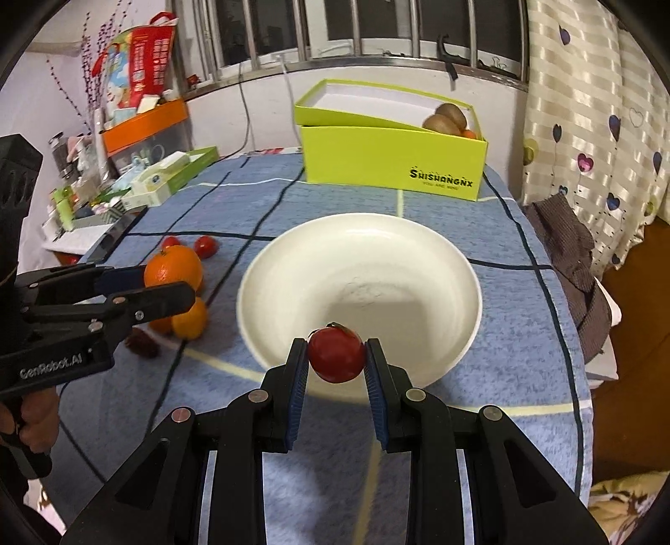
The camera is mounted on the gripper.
Q: Looking at this photo, is the white plate seen at (440, 252) farther from the camera than the small tomato seen at (336, 354)? Reply YES or NO.
A: YES
Q: Between the white plate seen at (440, 252) and pixel (256, 97), how far is it in cm? Say it as you would aloud.
A: Sixty-five centimetres
Q: Of the two, pixel (396, 161) and pixel (185, 186), which is closest to the camera?
A: Pixel (396, 161)
Q: Figure out whether pixel (465, 345) or pixel (529, 166) is nearer the camera.
A: Pixel (465, 345)
Q: Distance to pixel (171, 151) exceeds distance to pixel (231, 372) by how much in cm? Say it as you would aloud.
A: Forty-two centimetres
Q: Give the 3D distance separating the small tomato seen at (336, 354) and pixel (465, 345). Measure in cm. Say it as you would aloud.
A: Nine centimetres
